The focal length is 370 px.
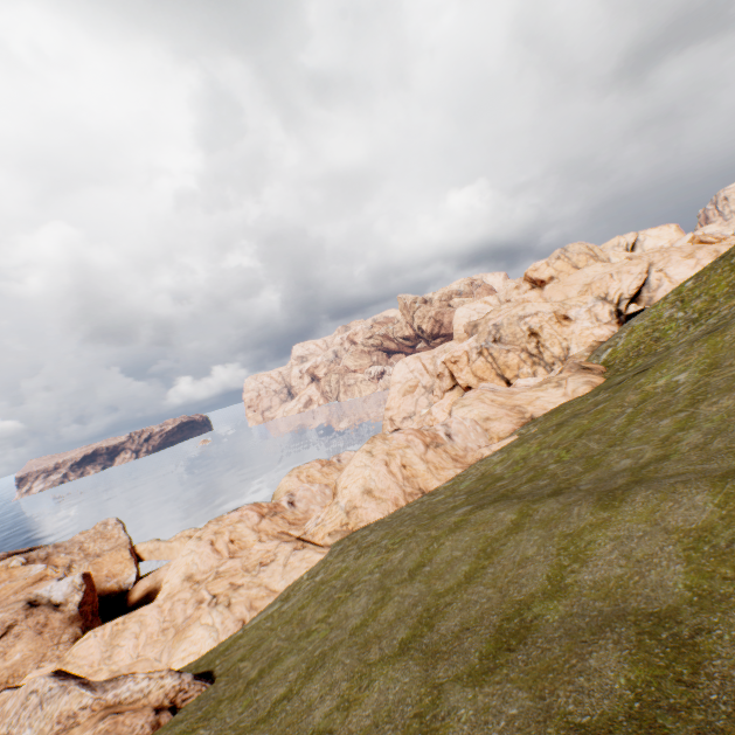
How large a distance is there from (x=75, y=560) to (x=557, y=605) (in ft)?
243

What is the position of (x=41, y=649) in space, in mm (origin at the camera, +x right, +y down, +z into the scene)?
(-24504, 21221, 27926)

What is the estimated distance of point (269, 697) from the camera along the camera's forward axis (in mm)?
11499

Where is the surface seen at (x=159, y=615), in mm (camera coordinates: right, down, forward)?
(-12374, 14781, 22144)

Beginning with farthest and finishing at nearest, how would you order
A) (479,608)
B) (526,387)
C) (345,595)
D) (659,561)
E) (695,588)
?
(526,387)
(345,595)
(479,608)
(659,561)
(695,588)

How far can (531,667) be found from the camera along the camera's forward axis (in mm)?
6765

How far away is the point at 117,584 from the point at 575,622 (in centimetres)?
6415

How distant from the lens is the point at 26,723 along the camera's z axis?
14626 millimetres

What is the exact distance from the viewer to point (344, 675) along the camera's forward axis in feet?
33.5

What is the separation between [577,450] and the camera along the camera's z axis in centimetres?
2138

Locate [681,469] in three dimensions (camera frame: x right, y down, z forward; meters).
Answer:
(10.54, 3.43, 12.58)

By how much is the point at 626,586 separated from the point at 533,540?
12.7 ft

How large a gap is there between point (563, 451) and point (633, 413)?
4.39 metres

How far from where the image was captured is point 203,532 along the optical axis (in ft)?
106

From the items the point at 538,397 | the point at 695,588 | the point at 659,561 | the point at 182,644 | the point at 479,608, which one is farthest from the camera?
the point at 538,397

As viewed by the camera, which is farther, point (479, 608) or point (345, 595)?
point (345, 595)

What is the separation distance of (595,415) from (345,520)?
19.4m

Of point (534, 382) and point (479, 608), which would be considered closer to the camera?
point (479, 608)

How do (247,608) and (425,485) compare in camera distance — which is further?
(425,485)

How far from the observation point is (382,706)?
798 cm

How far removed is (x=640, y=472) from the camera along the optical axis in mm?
13908

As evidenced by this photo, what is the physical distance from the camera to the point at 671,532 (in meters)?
9.04

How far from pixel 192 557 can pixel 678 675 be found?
105ft
